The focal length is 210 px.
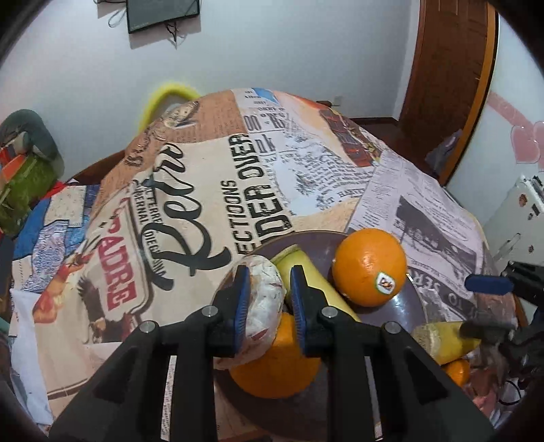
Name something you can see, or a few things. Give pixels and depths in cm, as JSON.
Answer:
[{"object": "dark round plate", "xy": [401, 306], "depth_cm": 16.1}]

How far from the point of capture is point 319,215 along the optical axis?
250 millimetres

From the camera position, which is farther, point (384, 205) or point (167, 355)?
point (384, 205)

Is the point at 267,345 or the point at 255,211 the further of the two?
the point at 255,211

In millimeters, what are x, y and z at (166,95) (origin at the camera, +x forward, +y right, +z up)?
(958, -627, 732)

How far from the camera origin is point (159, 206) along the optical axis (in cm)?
25.9

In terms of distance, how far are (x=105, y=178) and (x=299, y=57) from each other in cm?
136.5

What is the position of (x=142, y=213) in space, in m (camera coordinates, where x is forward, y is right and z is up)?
(0.238, -0.171, 0.008)

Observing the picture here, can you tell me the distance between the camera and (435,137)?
140.5 cm

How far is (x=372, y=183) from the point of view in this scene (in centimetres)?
28.8

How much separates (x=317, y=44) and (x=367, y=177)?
138.6cm

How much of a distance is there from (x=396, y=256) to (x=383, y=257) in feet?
0.05

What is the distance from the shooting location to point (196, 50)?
0.85 m

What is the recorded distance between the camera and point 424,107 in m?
1.39

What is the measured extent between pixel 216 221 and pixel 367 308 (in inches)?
7.43

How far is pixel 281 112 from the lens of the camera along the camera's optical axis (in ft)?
1.47

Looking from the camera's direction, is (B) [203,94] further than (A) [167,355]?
Yes

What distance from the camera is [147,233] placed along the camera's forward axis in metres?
0.23
